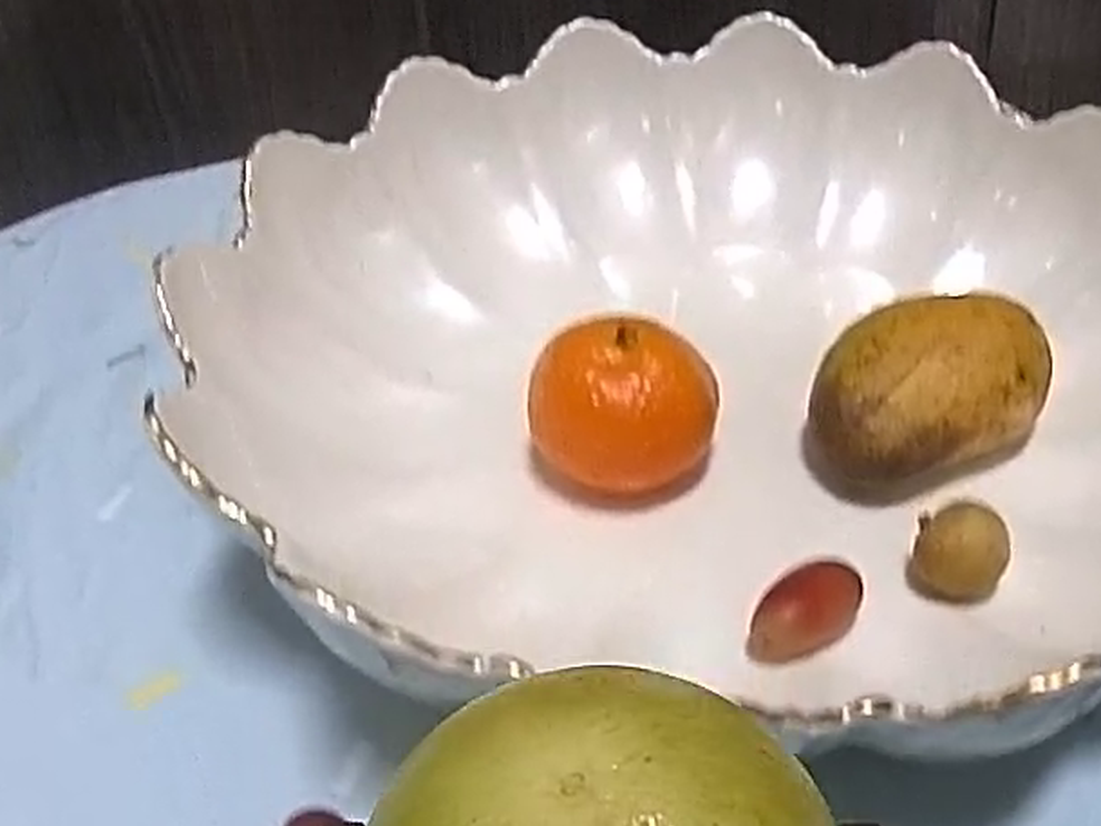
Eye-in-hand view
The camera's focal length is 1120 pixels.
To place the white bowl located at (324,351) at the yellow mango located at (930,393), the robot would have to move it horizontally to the right in the image.
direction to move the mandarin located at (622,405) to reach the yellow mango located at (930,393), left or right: right
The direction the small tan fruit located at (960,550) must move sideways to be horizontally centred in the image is left.
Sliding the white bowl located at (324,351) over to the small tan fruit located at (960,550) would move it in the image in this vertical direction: down.
